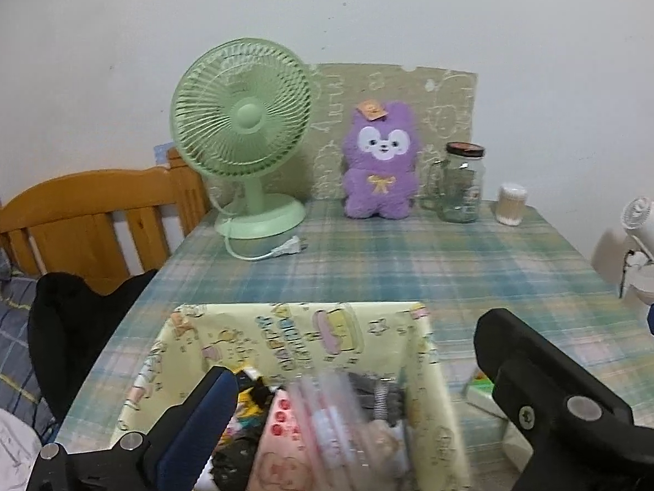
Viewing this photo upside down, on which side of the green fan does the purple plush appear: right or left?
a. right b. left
b
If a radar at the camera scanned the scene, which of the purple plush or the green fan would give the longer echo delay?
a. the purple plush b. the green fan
a
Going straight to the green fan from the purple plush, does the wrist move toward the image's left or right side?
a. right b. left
b
